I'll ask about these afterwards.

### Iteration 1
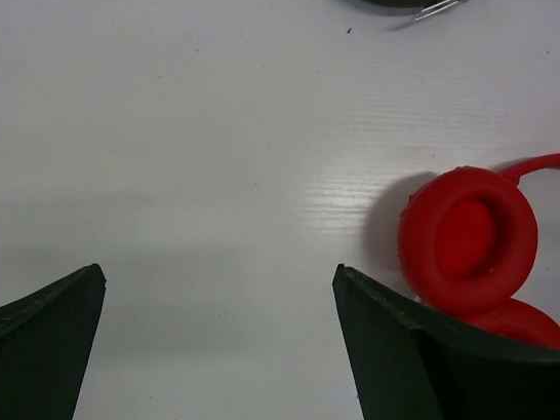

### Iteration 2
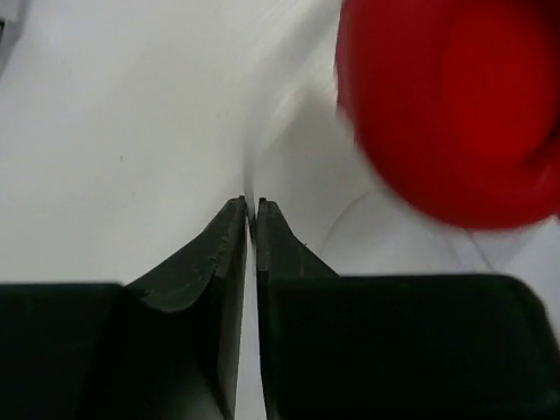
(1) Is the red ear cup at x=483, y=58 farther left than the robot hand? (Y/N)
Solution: N
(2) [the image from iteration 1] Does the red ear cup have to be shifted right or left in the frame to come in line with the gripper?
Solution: left
